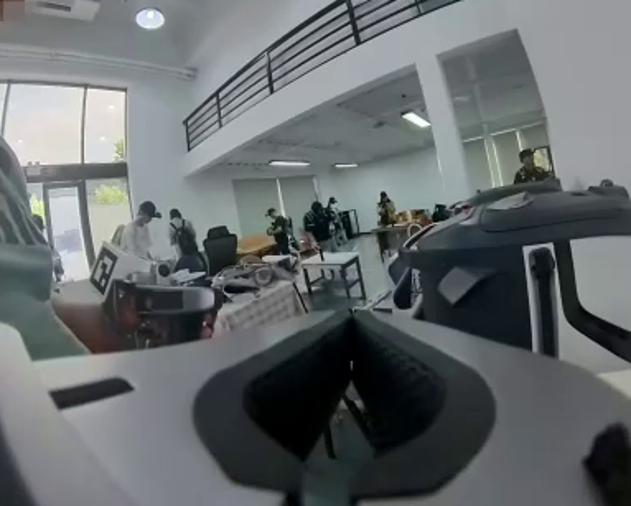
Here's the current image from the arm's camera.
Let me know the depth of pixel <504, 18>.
1.100 m
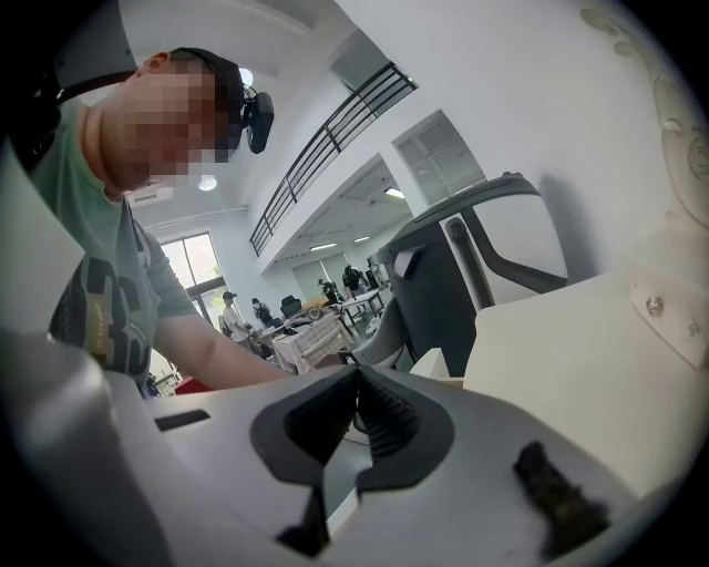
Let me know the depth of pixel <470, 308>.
0.494 m
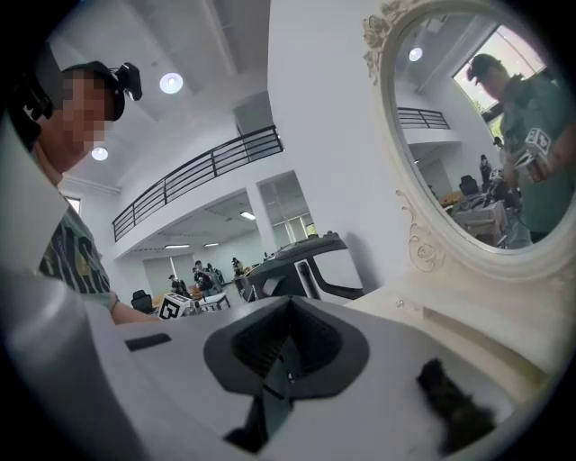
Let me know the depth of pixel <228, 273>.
5.171 m
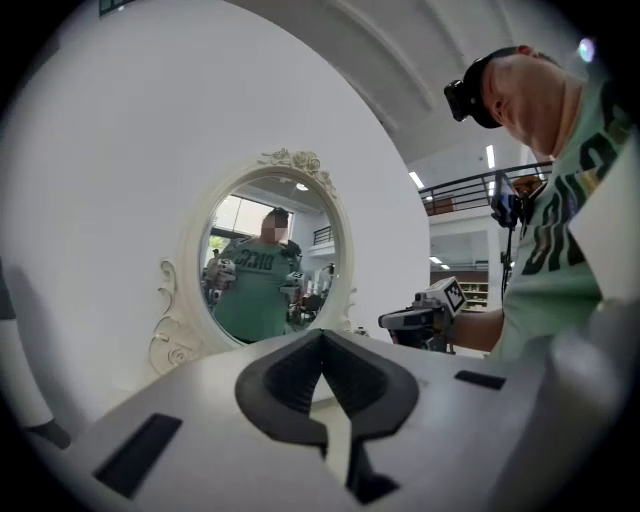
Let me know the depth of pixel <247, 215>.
0.406 m
